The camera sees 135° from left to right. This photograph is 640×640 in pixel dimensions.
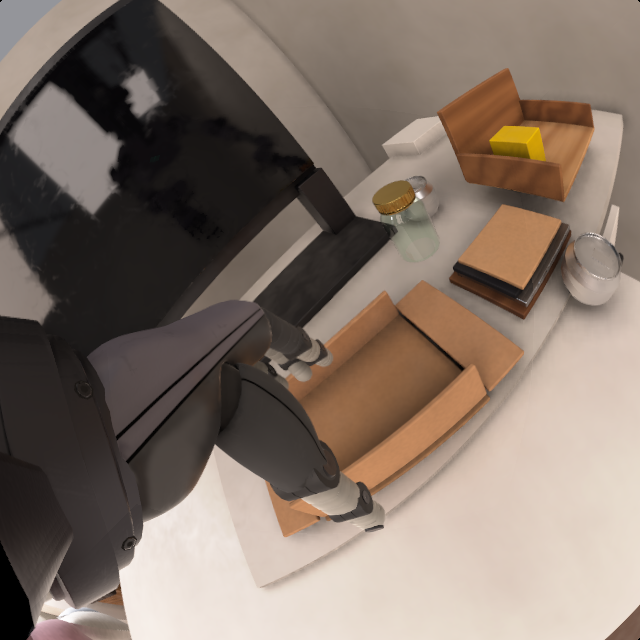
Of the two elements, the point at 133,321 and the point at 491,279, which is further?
the point at 133,321

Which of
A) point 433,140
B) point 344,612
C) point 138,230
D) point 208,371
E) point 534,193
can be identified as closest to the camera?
point 208,371

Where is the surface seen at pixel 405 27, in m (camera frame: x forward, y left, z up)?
(0.468, -0.271, 0.928)

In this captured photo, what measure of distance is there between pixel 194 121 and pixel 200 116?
13 millimetres

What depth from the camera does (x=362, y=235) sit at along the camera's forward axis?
46.5 centimetres

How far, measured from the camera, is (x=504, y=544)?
0.131m

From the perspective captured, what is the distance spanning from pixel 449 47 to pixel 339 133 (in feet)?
2.927

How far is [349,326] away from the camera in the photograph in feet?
0.957

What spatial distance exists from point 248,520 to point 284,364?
0.246 m

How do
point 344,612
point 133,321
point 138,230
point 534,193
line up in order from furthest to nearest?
point 133,321
point 138,230
point 534,193
point 344,612

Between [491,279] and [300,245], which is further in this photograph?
[300,245]

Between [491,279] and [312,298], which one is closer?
[491,279]

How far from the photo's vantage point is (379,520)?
106 mm

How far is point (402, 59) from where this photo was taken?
608 mm

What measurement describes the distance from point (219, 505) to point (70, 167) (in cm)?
59.3

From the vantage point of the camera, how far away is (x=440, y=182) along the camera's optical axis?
0.448 meters

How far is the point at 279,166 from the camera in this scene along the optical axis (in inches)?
16.87

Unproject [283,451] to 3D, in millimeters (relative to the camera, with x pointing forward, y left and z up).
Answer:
(76, 11, -40)

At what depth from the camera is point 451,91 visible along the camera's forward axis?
0.605 metres

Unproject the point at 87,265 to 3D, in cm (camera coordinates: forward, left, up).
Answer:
(34.4, 40.4, 9.5)

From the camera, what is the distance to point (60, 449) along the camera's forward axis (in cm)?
2.2

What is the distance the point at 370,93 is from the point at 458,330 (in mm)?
1177

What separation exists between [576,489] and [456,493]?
112mm
